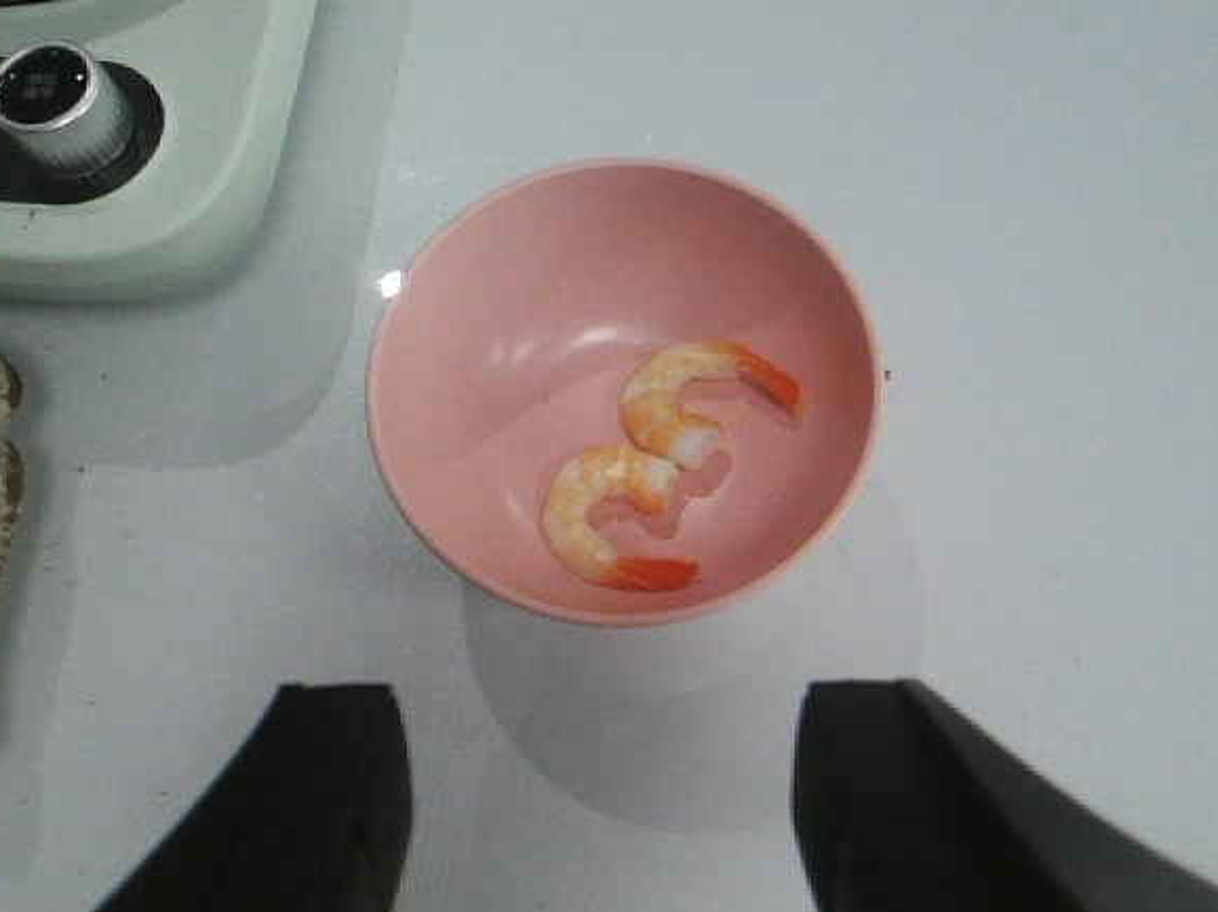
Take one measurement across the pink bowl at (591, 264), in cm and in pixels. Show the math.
Actual span ≈ 13.6 cm
Opposite edges: (428, 543), (817, 240)
Apparent span = √((817 - 428)² + (543 - 240)²) = 493 px
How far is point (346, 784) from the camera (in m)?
0.089
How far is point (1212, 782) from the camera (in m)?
0.289
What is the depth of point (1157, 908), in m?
0.071
